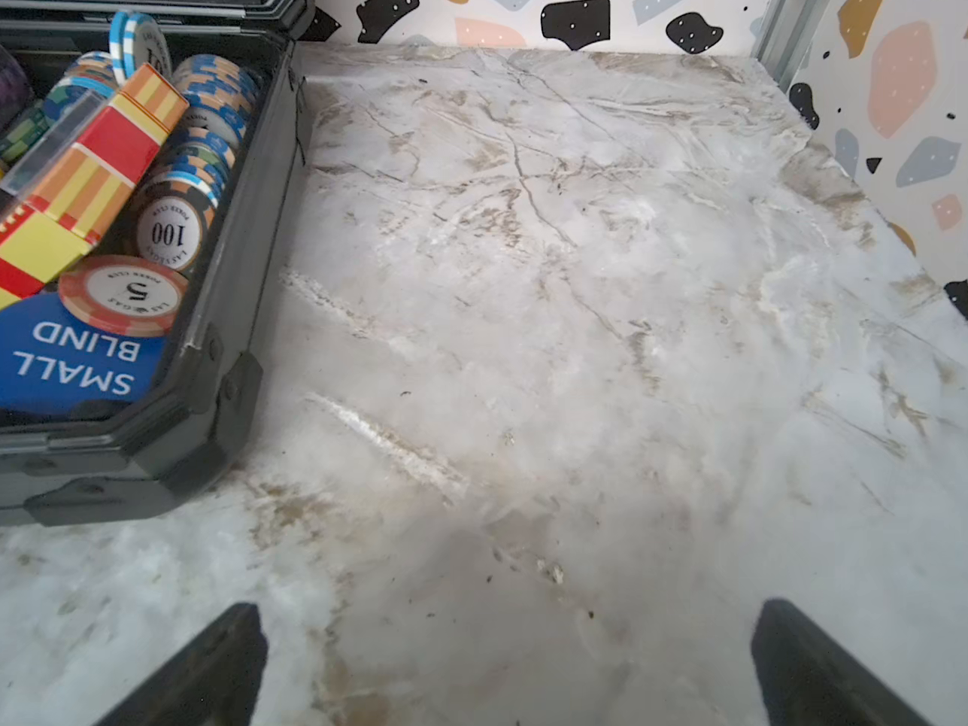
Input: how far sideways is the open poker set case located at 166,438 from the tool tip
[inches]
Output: 3.6in left
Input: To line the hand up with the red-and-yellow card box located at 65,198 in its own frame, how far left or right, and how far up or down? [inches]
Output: 5.5in left; 2.1in up
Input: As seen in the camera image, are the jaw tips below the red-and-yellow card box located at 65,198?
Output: yes
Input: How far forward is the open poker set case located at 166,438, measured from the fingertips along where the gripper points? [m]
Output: roughly 0.044m
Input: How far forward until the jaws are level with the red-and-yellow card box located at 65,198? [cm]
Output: roughly 9.4cm
